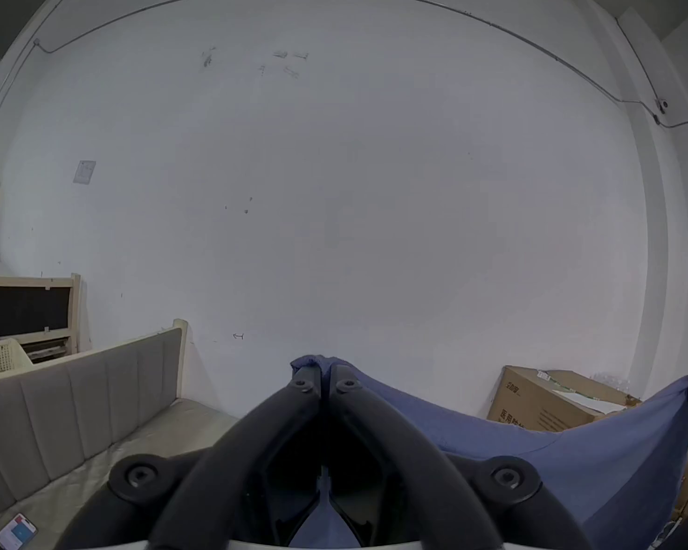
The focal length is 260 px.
**So how far away from us is the surface at (402, 160) in this picture? Tell me briefly.**
108.9 cm, roughly.

**Farther one, the surface at (176, 431) or the surface at (421, 175)? Tell me briefly.**
Farther: the surface at (421, 175)

**Give me the direct distance from the surface at (530, 172) to the surface at (418, 344). Tell me briefly.**
The distance is about 104.2 cm.

**Is the camera more than 200 cm away from the surface at (530, 172)? (Y/N)**
N

**What's the camera's distance to the surface at (418, 344)? Tell me briefly.**
Roughly 109.9 cm from the viewpoint.

**Distance of the surface at (395, 382) from the lens? Tell me briefly.**
It's roughly 110.0 cm from the lens.

